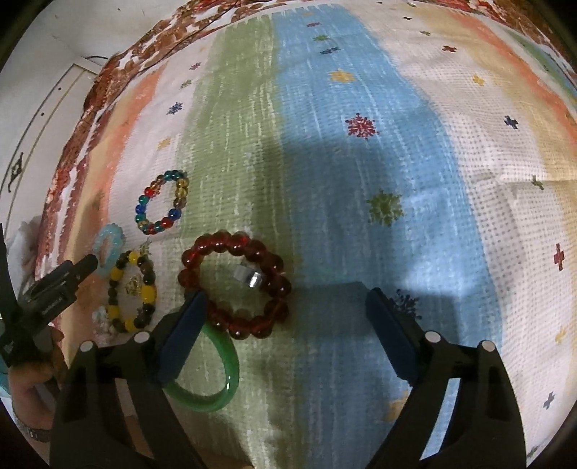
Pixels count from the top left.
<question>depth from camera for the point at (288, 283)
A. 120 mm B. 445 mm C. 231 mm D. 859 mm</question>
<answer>A. 120 mm</answer>
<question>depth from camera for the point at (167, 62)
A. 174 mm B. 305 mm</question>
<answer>B. 305 mm</answer>
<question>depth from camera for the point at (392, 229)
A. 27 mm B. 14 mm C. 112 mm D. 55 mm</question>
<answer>C. 112 mm</answer>
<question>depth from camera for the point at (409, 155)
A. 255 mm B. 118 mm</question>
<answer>B. 118 mm</answer>
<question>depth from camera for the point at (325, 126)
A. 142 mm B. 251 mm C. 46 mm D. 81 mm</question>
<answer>A. 142 mm</answer>
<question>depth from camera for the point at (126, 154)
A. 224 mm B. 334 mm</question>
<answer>A. 224 mm</answer>
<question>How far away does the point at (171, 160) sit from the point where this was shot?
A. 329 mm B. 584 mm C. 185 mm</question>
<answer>C. 185 mm</answer>
